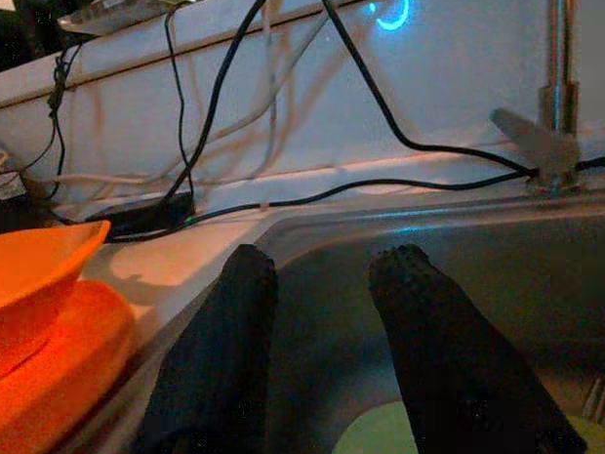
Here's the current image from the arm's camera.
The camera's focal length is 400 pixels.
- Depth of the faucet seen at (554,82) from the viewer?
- 31.9 cm.
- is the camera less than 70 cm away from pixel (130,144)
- Yep.
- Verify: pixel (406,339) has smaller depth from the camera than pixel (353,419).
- Yep.
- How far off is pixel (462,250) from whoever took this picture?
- 34.0 cm.
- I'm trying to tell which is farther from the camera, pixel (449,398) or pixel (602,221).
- Pixel (602,221).
